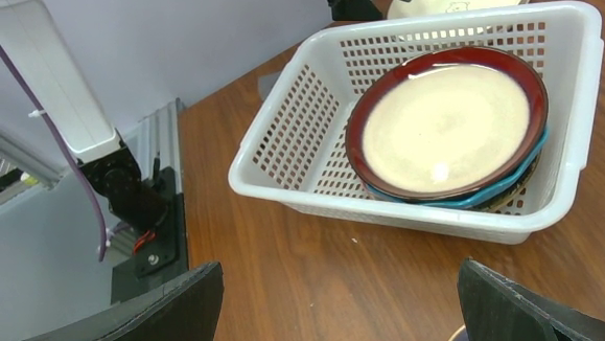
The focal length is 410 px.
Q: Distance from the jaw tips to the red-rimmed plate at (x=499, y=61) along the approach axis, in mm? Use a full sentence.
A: The forward offset of the red-rimmed plate at (x=499, y=61) from the gripper's fingertips along the gripper's axis is 318 mm.
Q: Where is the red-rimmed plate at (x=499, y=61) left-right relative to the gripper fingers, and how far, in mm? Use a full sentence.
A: Lining my fingers up with the red-rimmed plate at (x=499, y=61) takes a sideways move of 165 mm right.
